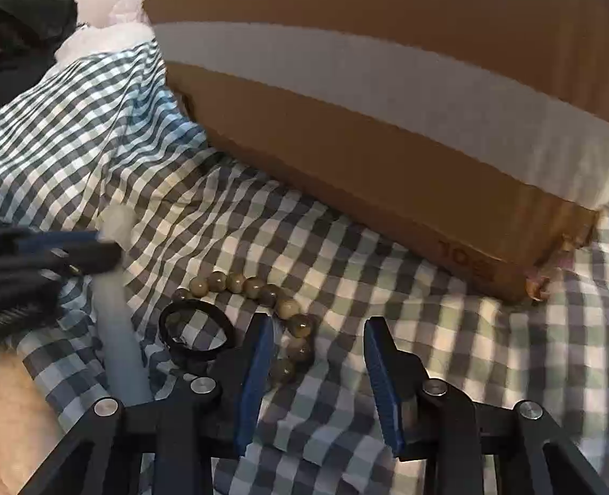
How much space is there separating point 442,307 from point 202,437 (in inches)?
4.64

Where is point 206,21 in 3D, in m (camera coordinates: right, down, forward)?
(-0.052, -0.115, 0.135)

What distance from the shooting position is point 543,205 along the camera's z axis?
0.283 ft

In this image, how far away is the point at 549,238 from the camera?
9.3 centimetres

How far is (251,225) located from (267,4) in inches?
5.08

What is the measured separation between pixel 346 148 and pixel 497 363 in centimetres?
11.5

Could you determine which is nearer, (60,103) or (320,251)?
(320,251)

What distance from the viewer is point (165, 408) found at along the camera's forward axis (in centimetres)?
6.7

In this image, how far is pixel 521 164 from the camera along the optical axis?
3.28 inches

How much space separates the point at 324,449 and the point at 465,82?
13.9cm

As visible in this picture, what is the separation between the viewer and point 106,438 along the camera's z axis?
0.055 metres

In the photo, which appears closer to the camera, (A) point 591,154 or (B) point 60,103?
(A) point 591,154

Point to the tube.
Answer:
[118, 323]

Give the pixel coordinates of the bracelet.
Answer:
(266, 293)

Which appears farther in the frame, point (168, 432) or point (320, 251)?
point (320, 251)

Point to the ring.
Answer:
(197, 335)

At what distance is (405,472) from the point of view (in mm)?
103

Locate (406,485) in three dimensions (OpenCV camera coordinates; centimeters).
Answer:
(3.8, 9.2, 9.8)

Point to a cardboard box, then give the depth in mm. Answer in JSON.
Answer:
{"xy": [398, 95], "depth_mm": 99}

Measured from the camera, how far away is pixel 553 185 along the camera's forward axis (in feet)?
0.260

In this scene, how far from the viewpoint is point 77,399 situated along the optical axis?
0.354 feet
